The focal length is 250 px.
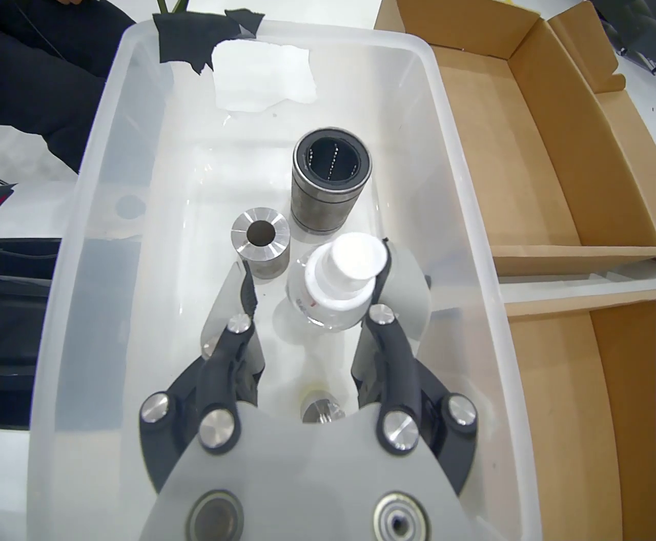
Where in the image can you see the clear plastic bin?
(451, 169)

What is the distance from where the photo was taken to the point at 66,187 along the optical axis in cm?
45.4

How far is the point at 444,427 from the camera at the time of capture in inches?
2.51

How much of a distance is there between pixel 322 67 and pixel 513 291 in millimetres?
249

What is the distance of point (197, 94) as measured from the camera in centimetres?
18.3

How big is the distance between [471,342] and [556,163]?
290 mm

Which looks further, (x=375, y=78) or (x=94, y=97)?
(x=94, y=97)

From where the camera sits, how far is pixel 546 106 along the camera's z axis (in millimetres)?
270

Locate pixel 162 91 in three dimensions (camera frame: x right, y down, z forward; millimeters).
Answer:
(-114, -123, 170)

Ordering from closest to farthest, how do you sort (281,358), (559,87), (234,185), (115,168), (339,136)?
(115,168), (339,136), (281,358), (234,185), (559,87)

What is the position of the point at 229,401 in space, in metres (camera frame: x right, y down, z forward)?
(-0.024, 0.037, 0.063)

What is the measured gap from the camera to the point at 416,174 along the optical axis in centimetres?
16.8

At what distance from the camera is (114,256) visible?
126 millimetres

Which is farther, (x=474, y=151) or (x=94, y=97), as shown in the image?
(x=94, y=97)

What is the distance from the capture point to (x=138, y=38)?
13.6 cm

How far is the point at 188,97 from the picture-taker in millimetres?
185

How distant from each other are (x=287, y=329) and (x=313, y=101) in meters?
0.185

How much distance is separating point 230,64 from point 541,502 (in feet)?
1.343
